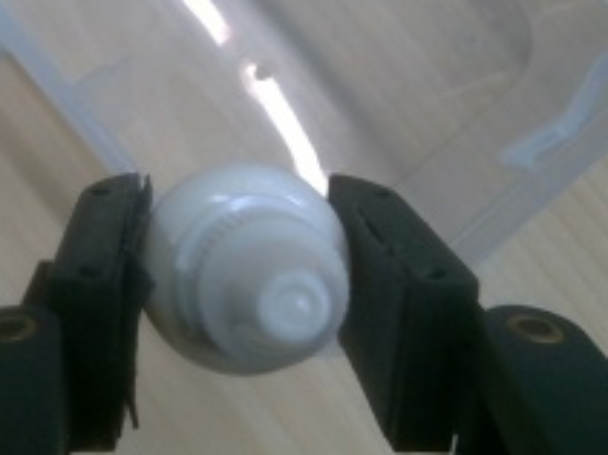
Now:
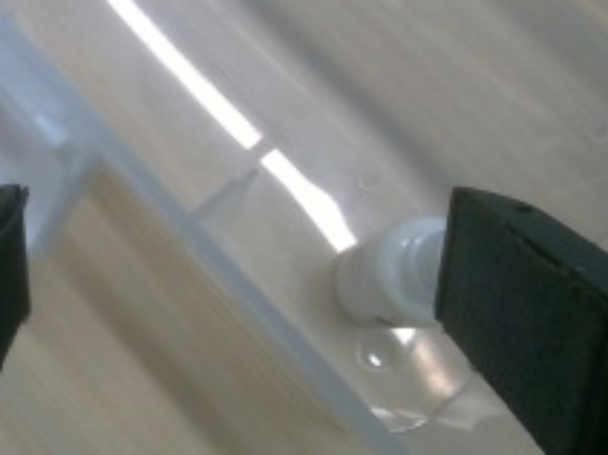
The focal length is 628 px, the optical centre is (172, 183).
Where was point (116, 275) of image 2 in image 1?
[39, 143]
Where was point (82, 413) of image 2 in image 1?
[6, 255]
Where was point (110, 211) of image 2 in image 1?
[36, 87]
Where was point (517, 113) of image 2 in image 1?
[400, 20]
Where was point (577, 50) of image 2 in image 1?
out of view
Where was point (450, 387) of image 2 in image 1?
hidden
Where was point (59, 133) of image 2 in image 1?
out of view
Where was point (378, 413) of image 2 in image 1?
hidden
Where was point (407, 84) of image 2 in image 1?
out of view
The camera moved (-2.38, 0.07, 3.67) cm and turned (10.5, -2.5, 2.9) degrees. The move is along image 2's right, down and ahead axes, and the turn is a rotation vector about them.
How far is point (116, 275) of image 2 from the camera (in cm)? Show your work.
Match in image 1: (39, 143)
Lens distortion: small
Corrected for the turn = (39, 143) rotated by (-10.5, 2.5, -2.9) degrees = (68, 264)
Disparity in x = 68 - 116 = -48 px
Pixels from centre = 68 - 172 = -104 px
Depth = (focal length × move right - pixels from centre × move ahead) / disparity = (628 × (-2.38) - (-104) × 3.67) / (-48) = (-1494.64 - (-381.68)) / (-48) = -1112.96 / (-48) = 23.2 cm
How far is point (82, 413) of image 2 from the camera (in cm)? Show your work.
Match in image 1: (6, 255)
Lens distortion: small
Corrected for the turn = (6, 255) rotated by (-10.5, 2.5, -2.9) degrees = (36, 382)
Disparity in x = 36 - 82 = -46 px
Pixels from centre = 36 - 172 = -136 px
Depth = (focal length × move right - pixels from centre × move ahead) / disparity = (628 × (-2.38) - (-136) × 3.67) / (-46) = (-1494.64 - (-499.12)) / (-46) = -995.52 / (-46) = 21.6 cm
